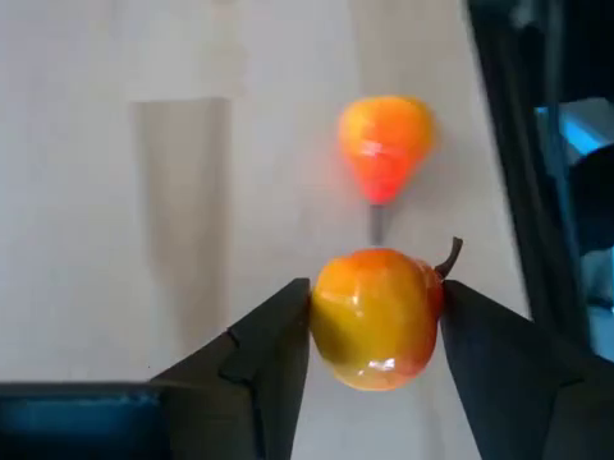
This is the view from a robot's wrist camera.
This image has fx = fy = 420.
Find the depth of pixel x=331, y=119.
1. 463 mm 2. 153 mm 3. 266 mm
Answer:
2
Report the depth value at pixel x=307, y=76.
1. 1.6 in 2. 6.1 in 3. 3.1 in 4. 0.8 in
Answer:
2
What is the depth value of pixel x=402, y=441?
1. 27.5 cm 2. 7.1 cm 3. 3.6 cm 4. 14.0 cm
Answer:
4
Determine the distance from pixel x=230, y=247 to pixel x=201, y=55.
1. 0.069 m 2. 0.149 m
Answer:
1
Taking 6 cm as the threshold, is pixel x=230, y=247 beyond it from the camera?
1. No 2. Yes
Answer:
2
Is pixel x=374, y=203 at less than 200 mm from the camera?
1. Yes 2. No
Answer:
1
